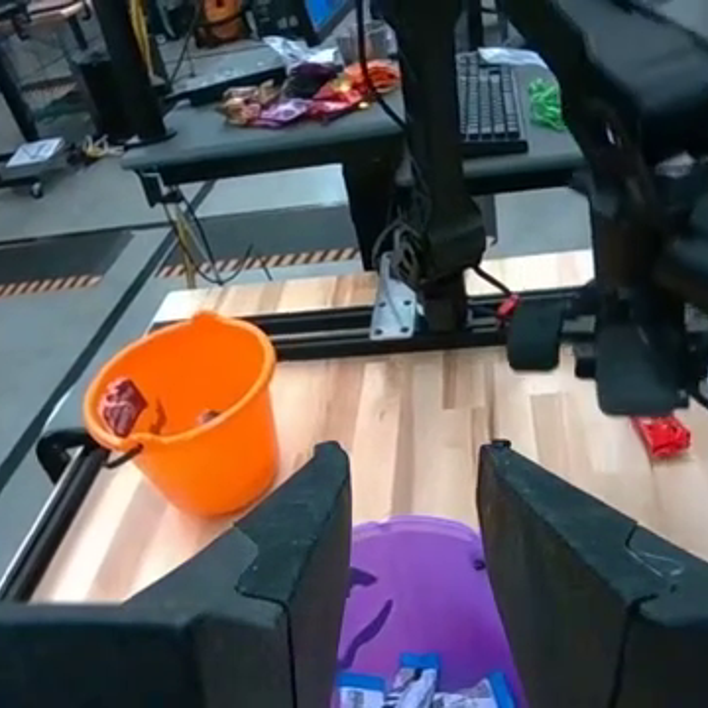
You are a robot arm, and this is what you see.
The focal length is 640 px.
axial distance tip to the purple bucket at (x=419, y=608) (centimeters): 24.9
the purple bucket offset left or right of the gripper (centimeters): 3.1 to the right
